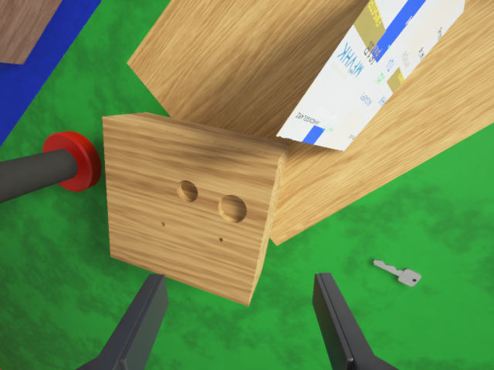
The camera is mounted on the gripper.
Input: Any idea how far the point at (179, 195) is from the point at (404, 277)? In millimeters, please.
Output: 279
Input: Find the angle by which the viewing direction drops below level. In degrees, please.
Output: 65
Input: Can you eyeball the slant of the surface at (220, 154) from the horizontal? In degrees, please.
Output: 0
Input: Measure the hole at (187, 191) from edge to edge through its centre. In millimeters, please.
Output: 25
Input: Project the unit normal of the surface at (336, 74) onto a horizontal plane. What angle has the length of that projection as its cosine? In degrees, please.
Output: 25
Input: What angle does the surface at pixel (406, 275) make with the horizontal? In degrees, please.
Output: 1
